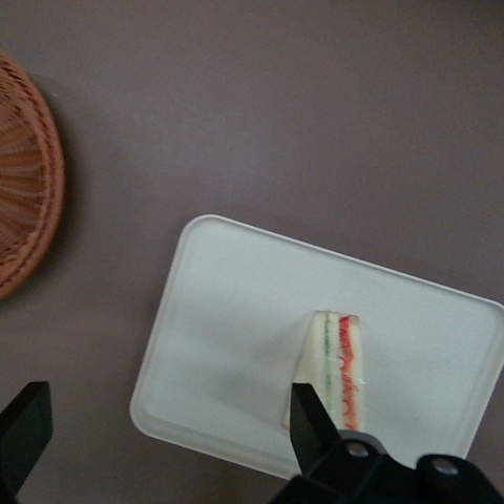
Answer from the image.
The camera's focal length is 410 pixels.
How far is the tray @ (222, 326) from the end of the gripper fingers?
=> 0.301 m.
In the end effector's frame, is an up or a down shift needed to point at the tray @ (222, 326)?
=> Down.
